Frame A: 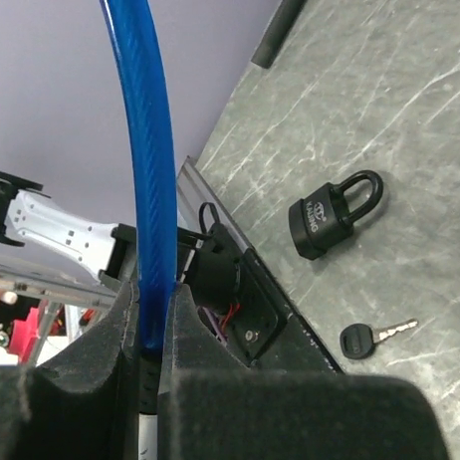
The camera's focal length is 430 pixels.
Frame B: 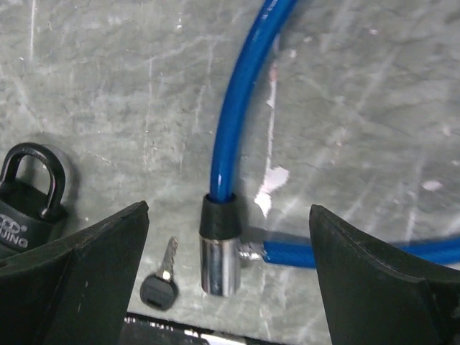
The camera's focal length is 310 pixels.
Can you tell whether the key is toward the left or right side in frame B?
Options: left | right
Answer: left
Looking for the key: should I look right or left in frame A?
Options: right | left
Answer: right
